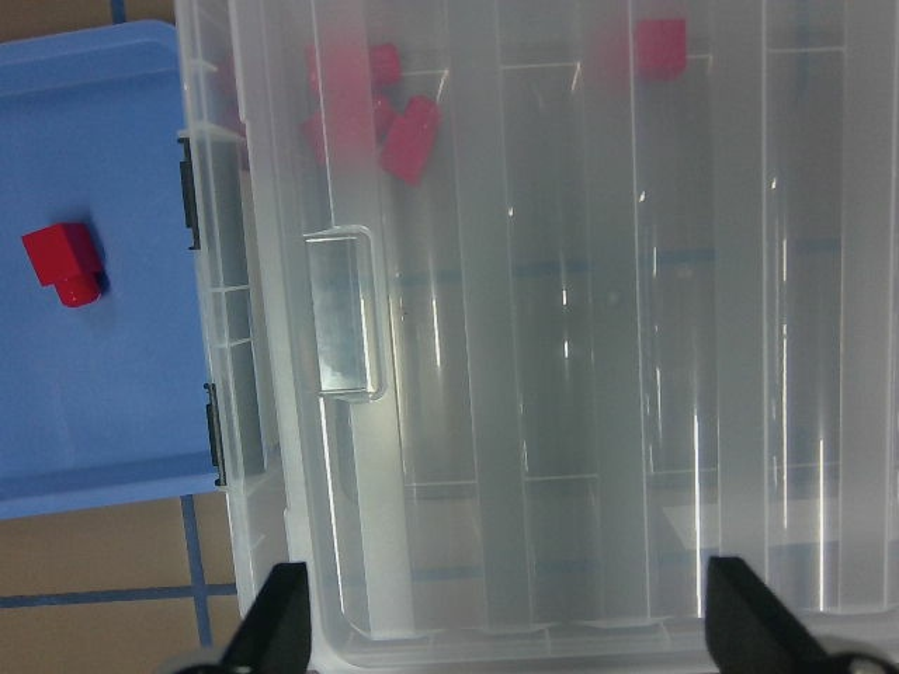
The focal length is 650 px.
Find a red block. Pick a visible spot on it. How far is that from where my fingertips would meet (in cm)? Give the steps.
Where the fingertips would meet: pixel (503, 573), depth: about 16.0 cm
Red block: pixel (61, 249), depth: about 45.4 cm
Forward = object depth - fingertip depth = 45.4 - 16.0 = 29.4 cm
Right of the fingertips: about -28.6 cm
Down from the fingertips: about -12.1 cm
Distance = sqrt(forward^2 + right^2 + down^2) = sqrt(29.4^2 + (-28.6)^2 + (-12.1)^2) = 42.8 cm
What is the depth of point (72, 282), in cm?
46.0
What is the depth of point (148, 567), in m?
0.513
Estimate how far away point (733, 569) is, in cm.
13.6
